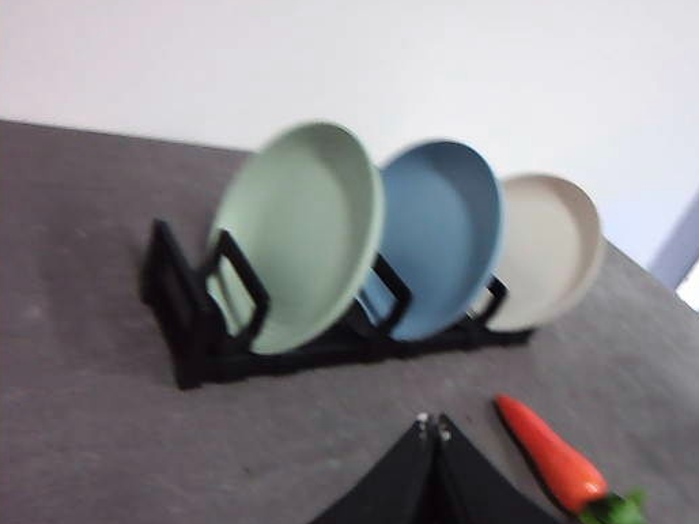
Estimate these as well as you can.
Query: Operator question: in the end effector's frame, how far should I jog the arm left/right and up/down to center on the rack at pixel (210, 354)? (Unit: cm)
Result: 17.1 cm to the left and 12.6 cm down
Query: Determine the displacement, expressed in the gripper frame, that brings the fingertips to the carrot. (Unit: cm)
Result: 11.8 cm to the right, 24.2 cm down and 31.6 cm forward
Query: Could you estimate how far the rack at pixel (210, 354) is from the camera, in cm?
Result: 47.6 cm
